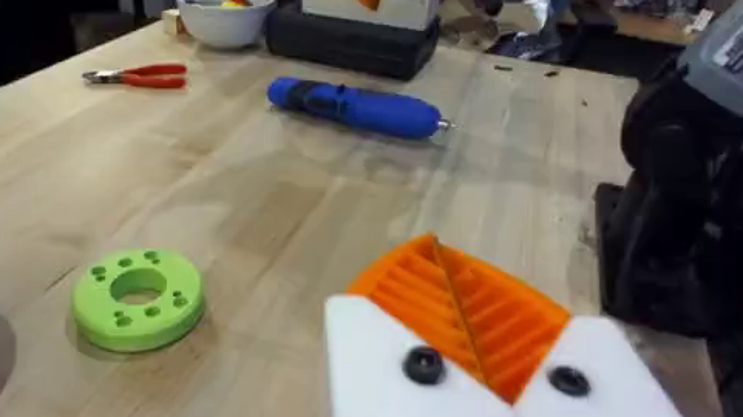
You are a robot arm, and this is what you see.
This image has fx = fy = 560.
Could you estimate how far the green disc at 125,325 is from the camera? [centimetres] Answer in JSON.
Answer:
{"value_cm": 36.5}
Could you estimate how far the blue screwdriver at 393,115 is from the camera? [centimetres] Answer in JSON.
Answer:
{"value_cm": 61.9}
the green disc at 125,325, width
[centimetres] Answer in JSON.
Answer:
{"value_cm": 8.5}
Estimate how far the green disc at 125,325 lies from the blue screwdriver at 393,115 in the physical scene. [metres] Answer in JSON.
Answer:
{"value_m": 0.382}
